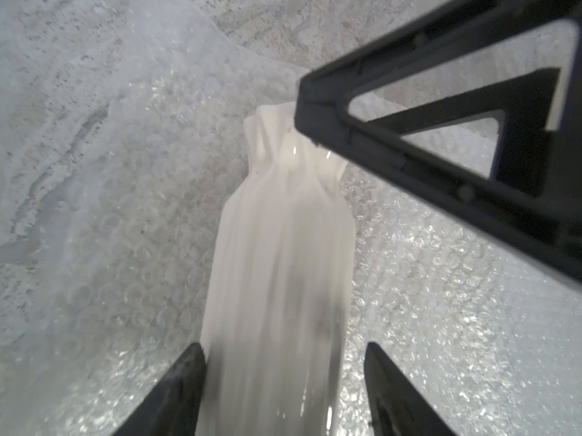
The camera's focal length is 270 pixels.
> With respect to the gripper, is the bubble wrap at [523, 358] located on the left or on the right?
right
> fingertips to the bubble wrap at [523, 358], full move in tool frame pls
Right: 17.2 centimeters, down: 9.4 centimeters and forward: 6.2 centimeters.
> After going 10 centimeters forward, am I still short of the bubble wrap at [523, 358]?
No.
